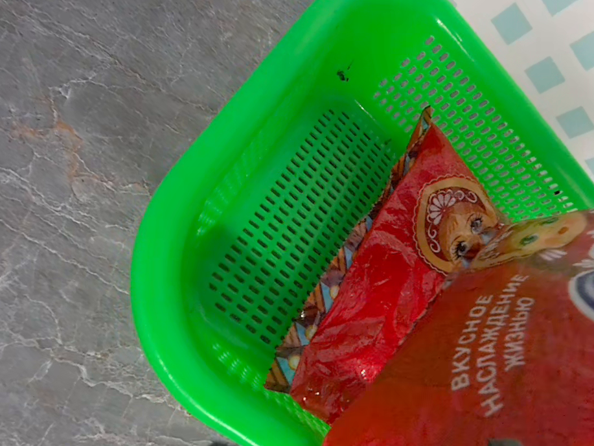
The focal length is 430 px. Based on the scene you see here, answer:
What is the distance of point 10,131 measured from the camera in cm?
25.8

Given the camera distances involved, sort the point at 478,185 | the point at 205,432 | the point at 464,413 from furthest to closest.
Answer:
the point at 478,185
the point at 205,432
the point at 464,413

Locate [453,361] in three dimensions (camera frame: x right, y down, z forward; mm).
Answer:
(62, 50, 162)

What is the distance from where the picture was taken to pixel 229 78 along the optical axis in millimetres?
317

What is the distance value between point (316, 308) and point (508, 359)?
0.14m

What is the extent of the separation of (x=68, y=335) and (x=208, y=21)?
0.686 ft

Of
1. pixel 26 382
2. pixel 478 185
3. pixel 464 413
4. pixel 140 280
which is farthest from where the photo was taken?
pixel 478 185

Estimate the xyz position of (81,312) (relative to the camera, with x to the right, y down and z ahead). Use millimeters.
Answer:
(-114, 46, 255)

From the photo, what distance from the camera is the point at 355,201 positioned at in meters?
0.34

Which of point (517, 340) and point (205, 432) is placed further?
point (205, 432)

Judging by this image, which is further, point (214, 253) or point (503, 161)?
point (503, 161)

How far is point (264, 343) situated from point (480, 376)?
0.544 ft

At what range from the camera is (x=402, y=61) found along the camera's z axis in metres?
0.31

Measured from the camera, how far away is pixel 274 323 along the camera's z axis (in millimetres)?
292

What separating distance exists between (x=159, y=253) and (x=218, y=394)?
0.191 ft

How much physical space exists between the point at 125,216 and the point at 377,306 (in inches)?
6.42

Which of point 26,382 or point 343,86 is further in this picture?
point 343,86

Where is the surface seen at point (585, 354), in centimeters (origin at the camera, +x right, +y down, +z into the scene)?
(9.8, 4.2, 13.5)

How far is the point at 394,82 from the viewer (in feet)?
1.06

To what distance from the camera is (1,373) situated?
236mm

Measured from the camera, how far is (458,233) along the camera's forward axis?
12.12 inches

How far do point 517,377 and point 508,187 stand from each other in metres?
0.23

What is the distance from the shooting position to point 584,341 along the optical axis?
0.455 feet
